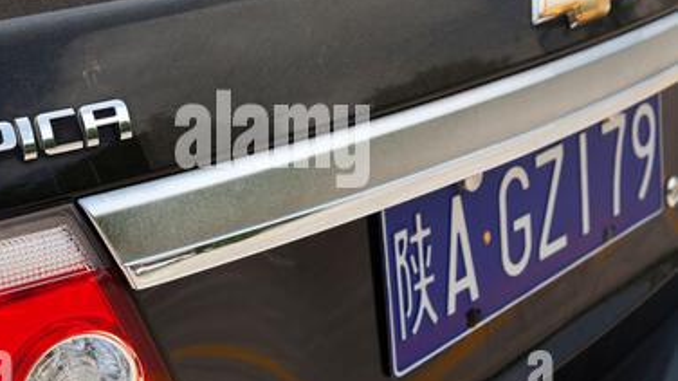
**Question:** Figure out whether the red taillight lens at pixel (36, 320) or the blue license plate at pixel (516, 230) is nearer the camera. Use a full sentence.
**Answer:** Of the blue license plate at pixel (516, 230) and the red taillight lens at pixel (36, 320), the shallower in depth is the red taillight lens.

